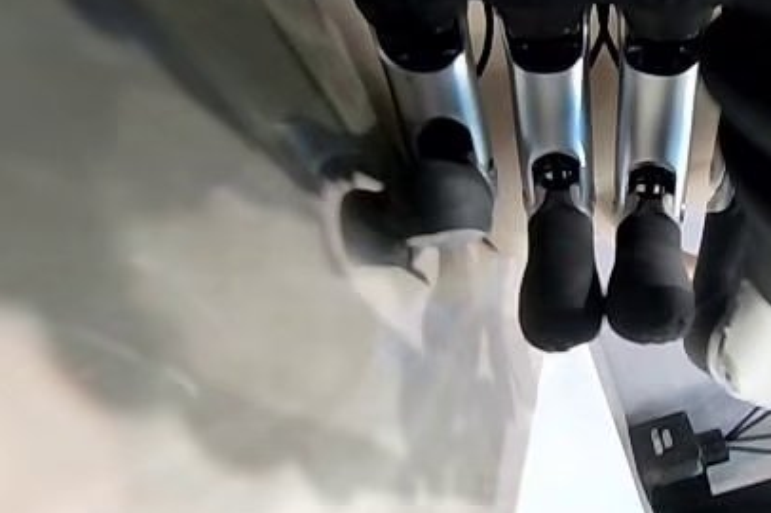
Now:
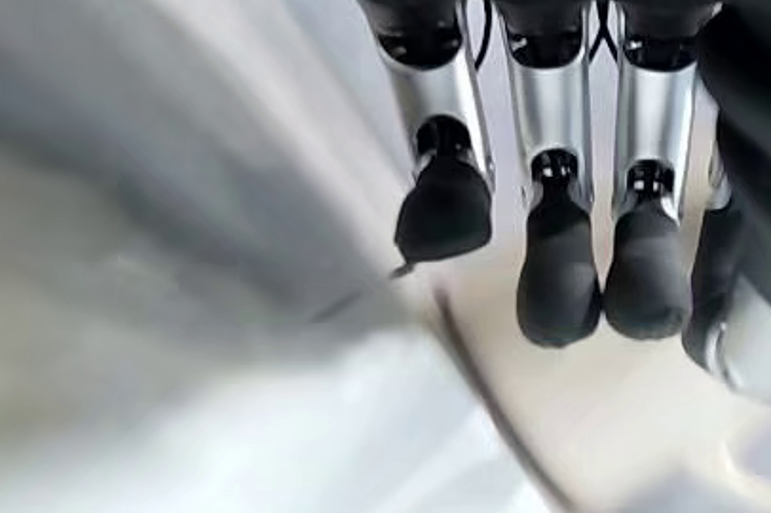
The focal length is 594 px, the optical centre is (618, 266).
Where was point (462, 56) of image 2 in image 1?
on the gripper
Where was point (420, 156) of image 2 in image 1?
on the gripper
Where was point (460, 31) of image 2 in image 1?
on the gripper
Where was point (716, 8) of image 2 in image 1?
on the gripper
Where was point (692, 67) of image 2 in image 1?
on the gripper
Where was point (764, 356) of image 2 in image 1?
on the gripper
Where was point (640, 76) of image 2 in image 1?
on the gripper
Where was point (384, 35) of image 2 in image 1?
on the gripper
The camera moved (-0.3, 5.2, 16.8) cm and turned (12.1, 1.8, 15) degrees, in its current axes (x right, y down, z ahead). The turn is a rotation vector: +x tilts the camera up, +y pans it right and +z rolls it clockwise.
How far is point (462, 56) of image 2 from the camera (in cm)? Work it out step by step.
Same point in image 1: it moves with the camera, so can't triangulate
Depth by eye ≈ 11.5 cm
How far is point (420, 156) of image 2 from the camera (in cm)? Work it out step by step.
Same point in image 1: it moves with the camera, so can't triangulate
Depth by eye ≈ 12.5 cm
